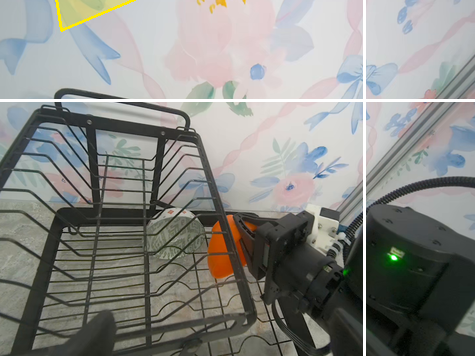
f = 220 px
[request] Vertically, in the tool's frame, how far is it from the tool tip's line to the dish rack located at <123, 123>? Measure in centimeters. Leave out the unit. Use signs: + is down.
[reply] -3.3
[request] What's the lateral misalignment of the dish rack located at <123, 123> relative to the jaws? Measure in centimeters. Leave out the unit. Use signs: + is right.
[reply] -13.4
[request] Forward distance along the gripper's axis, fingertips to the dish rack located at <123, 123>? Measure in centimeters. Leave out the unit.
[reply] 25.6
